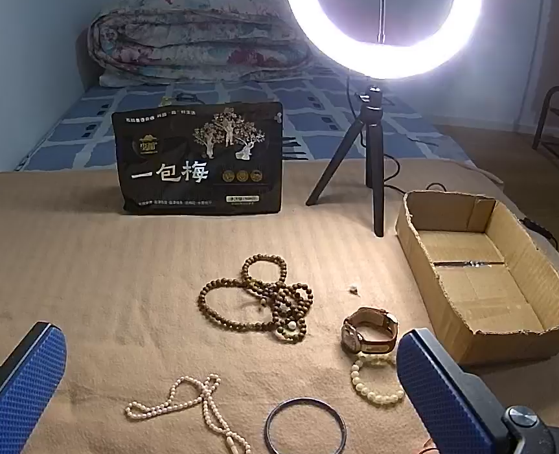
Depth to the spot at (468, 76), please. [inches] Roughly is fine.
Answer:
73 inches
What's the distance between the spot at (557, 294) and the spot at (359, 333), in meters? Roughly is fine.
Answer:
0.26 meters
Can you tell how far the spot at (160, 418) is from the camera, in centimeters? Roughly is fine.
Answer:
31 centimeters
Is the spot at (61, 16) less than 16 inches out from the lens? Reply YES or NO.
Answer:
NO
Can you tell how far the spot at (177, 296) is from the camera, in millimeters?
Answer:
439 millimeters
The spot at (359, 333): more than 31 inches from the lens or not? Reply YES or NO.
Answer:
NO
